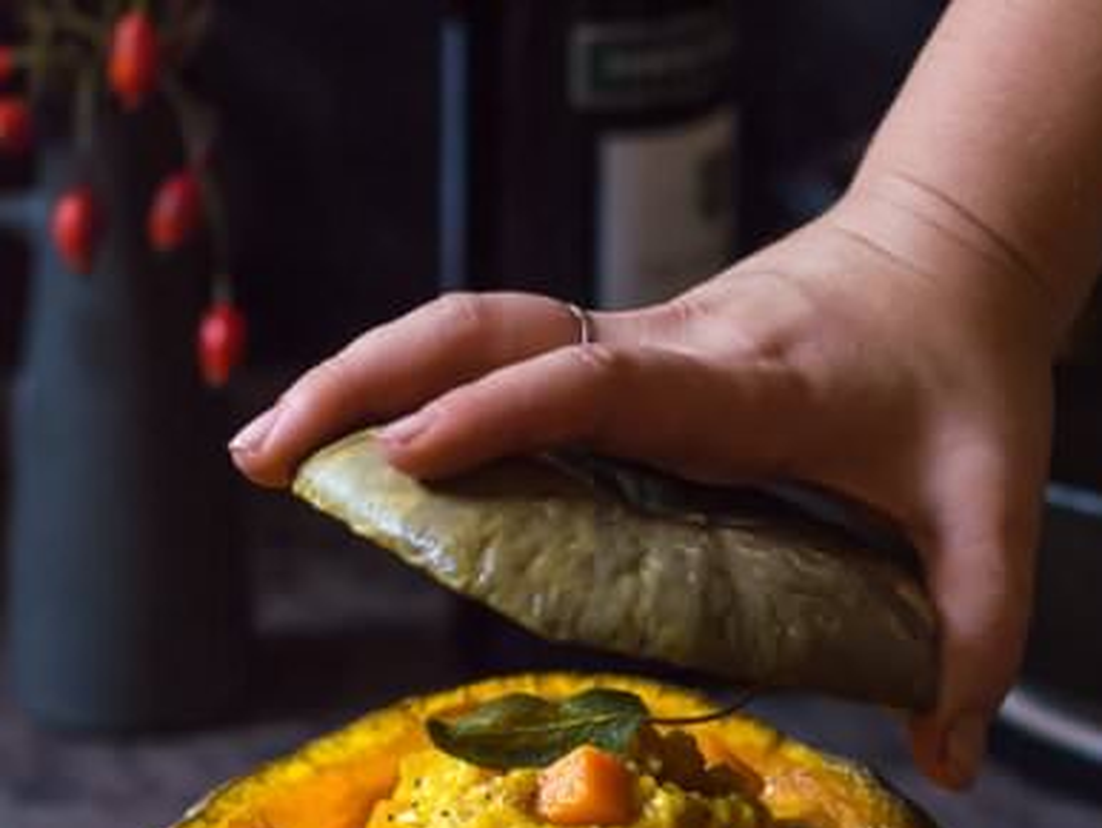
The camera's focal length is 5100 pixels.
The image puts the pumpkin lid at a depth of forty-two inches.
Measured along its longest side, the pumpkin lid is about five inches.
